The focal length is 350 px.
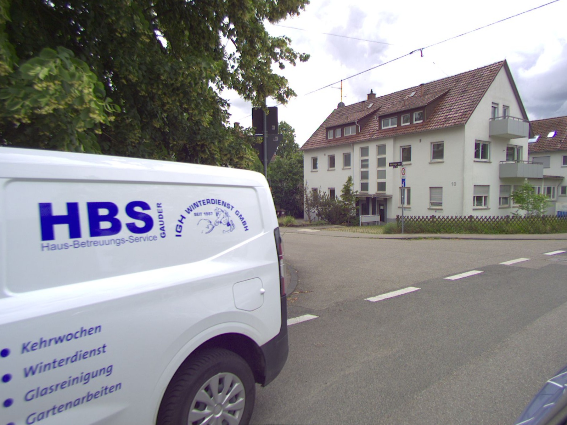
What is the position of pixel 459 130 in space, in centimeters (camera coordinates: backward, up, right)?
(-2286, 507, 1136)

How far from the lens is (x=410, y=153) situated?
2731 cm

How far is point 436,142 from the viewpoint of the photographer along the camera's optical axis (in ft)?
80.0

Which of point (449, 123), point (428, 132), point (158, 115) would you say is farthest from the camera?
point (428, 132)

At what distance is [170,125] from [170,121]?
14 cm

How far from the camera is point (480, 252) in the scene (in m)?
11.5

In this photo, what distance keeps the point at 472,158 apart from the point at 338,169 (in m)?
11.8

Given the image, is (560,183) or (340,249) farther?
(560,183)

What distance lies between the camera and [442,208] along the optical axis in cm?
2412

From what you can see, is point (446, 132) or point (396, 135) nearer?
point (446, 132)

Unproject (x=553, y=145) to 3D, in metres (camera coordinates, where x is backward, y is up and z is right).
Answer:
(-38.74, 7.04, 29.37)

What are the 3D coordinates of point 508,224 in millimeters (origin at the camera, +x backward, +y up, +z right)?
(-17551, -583, 11063)

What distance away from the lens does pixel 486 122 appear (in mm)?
23753

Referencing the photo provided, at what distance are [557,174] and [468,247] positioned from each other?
35.1m

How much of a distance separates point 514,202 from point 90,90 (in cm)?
3017

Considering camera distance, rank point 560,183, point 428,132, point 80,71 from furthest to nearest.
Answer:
point 560,183
point 428,132
point 80,71

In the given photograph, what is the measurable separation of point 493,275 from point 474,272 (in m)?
0.40

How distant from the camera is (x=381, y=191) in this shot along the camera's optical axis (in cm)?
2817

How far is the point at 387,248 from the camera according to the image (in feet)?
42.7

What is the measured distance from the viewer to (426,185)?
82.2 feet

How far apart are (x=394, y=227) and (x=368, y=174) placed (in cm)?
1084

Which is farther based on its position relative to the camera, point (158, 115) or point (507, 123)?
point (507, 123)

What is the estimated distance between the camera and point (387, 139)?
27358 millimetres
